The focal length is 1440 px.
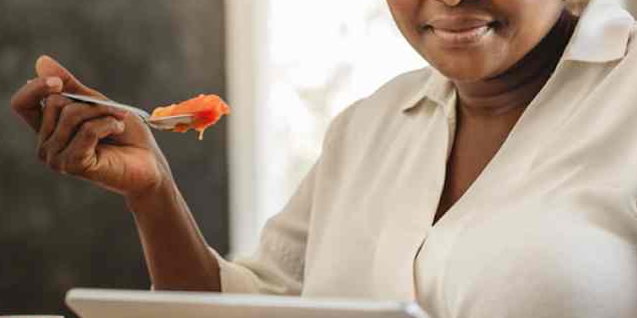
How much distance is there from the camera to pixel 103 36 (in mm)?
4613

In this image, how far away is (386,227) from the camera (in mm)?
1265

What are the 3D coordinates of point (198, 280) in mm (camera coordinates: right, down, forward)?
(-116, 118, 1402)

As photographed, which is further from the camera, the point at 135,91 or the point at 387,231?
the point at 135,91

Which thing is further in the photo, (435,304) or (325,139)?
(325,139)

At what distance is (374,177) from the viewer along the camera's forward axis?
1.37m

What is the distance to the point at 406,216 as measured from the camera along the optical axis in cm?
125

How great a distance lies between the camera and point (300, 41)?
176 inches

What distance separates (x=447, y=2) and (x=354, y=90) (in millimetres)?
3367

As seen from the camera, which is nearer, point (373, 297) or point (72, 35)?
point (373, 297)

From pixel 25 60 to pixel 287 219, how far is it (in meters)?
3.25

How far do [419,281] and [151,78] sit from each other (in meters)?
3.53

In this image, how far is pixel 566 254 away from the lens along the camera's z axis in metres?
1.06

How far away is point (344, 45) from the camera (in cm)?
449

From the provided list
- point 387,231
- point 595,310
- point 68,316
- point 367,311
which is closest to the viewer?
point 367,311

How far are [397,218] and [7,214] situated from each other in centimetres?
348

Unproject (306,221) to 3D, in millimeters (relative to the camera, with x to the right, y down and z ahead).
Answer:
(-12, 64, 1481)

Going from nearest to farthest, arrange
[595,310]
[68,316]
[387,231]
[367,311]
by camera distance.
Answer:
1. [367,311]
2. [595,310]
3. [387,231]
4. [68,316]

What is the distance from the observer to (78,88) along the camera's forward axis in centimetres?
120

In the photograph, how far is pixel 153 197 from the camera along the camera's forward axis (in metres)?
1.33

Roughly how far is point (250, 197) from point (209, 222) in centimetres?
27

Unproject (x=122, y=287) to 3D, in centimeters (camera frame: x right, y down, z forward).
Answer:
(-62, 41, 460)

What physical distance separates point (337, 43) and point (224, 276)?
123 inches
